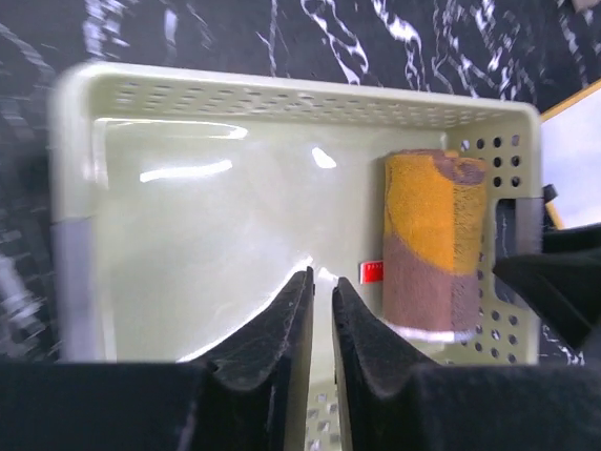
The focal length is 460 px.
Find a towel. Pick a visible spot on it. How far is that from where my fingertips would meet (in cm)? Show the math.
Where the fingertips would meet: at (320, 278), depth ≈ 14.9 cm
Towel: at (435, 190), depth ≈ 31.3 cm
Forward = object depth - fingertip depth = 31.3 - 14.9 = 16.4 cm
Right of the fingertips ≈ 7.6 cm
Down from the fingertips ≈ -3.9 cm
Total distance = √(forward² + right² + down²) = √(16.4² + 7.6² + (-3.9)²) = 18.5 cm
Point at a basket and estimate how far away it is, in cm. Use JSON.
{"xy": [219, 168], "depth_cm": 29.6}
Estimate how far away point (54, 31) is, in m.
0.248
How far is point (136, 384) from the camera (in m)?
0.033
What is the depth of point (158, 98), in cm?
23.3
